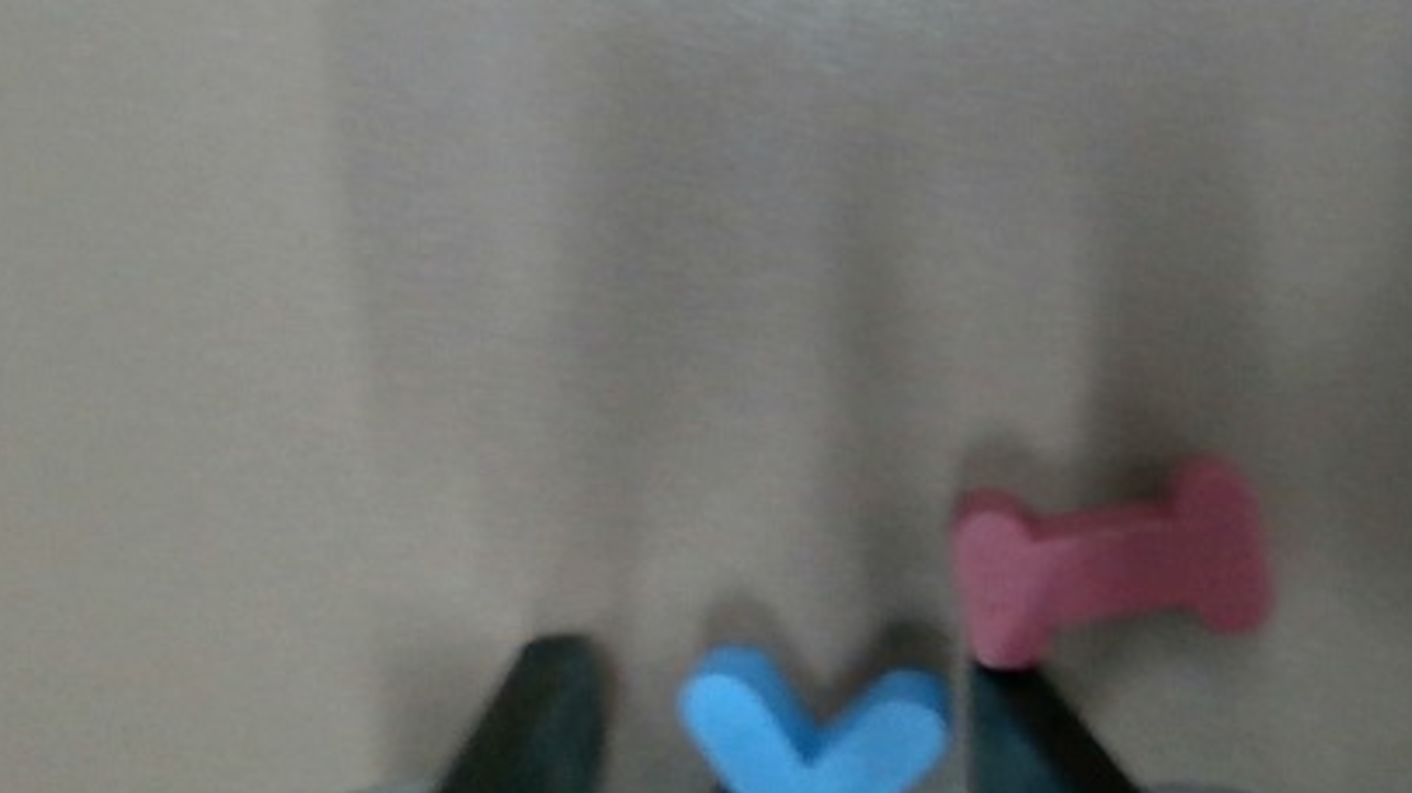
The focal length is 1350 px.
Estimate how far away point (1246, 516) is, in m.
0.14
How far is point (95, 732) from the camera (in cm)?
15.6
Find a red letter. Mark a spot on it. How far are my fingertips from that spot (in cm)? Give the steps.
Where the fingertips would meet: pixel (788, 693), depth ≈ 16.4 cm
Red letter: pixel (1114, 561), depth ≈ 14.0 cm
Forward = object depth - fingertip depth = 14.0 - 16.4 = -2.4 cm
Right of the fingertips ≈ 3.6 cm
Down from the fingertips ≈ -2.2 cm
Straight-line distance = sqrt(forward^2 + right^2 + down^2) = sqrt((-2.4)^2 + 3.6^2 + (-2.2)^2) = 4.9 cm
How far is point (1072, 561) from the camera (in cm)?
14.1
